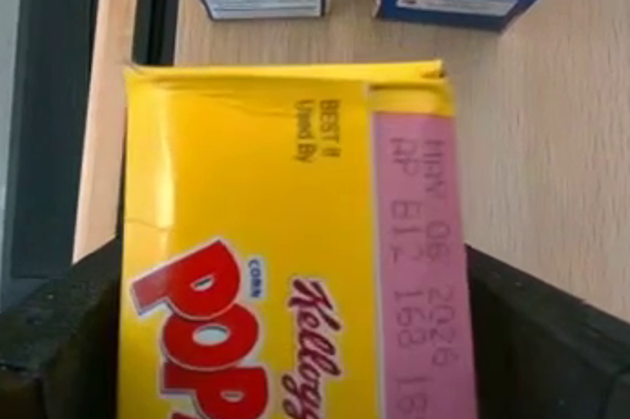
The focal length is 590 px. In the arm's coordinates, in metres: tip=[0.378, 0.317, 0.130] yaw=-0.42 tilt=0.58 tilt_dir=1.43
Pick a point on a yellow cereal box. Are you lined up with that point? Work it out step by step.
Yellow cereal box: pixel (290, 292)
Spot straight below the gripper: (283, 252)
Error right in the picture ≈ 0.005 m
Error up in the picture ≈ -0.006 m
Picture right, in the arm's axes = (cos(yaw), sin(yaw)) = (cos(-0.42), sin(-0.42)) = (0.913, -0.408)
Picture up, in the arm's axes = (-sin(yaw), cos(yaw)) = (0.408, 0.913)
Move = error right × picture right + error up × picture up = 0.005 × (0.913, -0.408) + (-0.006) × (0.408, 0.913) = (0.002, -0.008) m
Goal = tip + move = (0.378, 0.317) + (0.002, -0.008) = (0.380, 0.309) m
Length of the move = √(0.002² + (-0.008)²) = 0.008 m
Lined up (within 0.02 m)? 0.008 < 0.02, so yes
